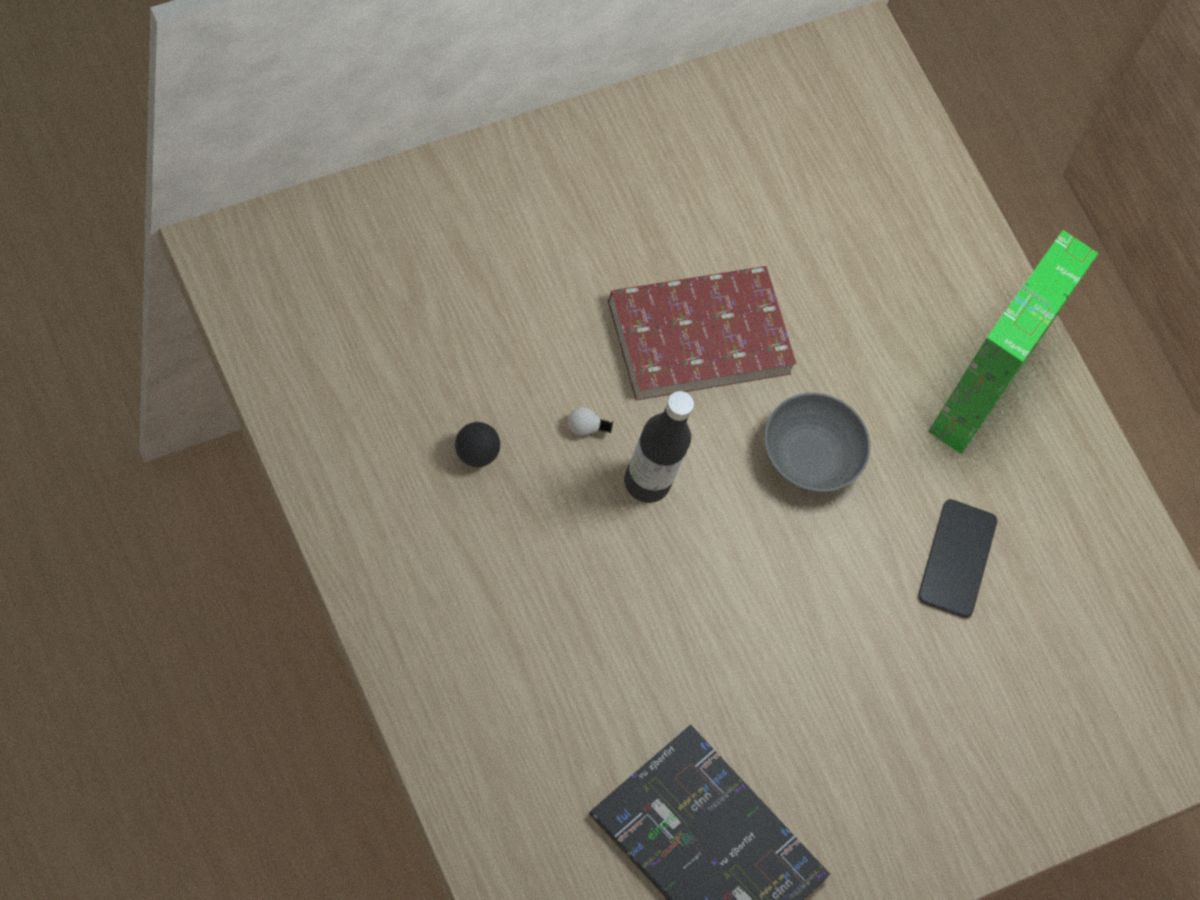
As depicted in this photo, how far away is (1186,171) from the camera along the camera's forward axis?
14.295 ft

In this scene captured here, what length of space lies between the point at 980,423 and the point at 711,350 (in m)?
0.352

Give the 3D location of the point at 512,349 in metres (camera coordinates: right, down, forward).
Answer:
(-0.111, -0.127, 3.612)

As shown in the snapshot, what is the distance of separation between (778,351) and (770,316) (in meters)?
0.050

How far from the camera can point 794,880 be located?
336.8 cm

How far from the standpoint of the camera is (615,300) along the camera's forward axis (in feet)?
11.905

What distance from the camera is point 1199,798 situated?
11.507 feet

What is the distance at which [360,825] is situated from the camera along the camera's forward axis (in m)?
4.076

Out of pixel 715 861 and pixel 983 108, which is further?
pixel 983 108

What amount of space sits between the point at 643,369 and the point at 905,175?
1.616 ft

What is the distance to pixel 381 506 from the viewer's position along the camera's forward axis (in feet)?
11.470

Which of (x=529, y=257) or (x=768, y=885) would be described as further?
(x=529, y=257)

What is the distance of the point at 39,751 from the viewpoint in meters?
4.047

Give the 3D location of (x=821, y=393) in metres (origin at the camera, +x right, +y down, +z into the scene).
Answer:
(0.280, -0.071, 3.603)

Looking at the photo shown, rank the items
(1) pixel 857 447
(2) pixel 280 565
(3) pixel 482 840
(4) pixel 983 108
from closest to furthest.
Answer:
1. (3) pixel 482 840
2. (1) pixel 857 447
3. (2) pixel 280 565
4. (4) pixel 983 108

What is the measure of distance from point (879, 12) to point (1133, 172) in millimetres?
766

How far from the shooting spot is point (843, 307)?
3713 mm

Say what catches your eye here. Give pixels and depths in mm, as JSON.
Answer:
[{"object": "ball", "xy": [477, 444], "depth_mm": 3491}, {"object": "book", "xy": [701, 332], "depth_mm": 3629}]
